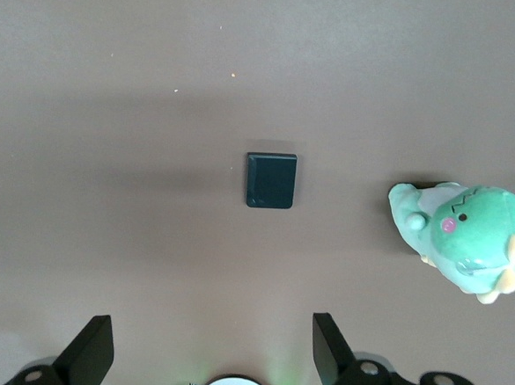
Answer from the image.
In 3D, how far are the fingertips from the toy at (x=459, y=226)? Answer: ~32.8 centimeters
